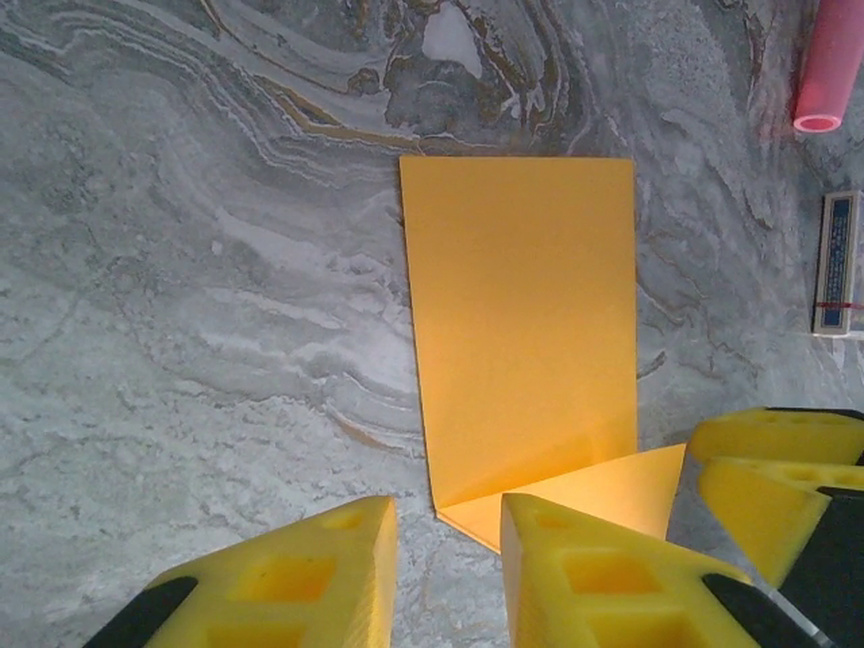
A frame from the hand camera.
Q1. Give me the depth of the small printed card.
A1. 0.322 meters.

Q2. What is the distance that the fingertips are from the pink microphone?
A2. 0.325 meters.

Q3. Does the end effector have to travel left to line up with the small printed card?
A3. No.

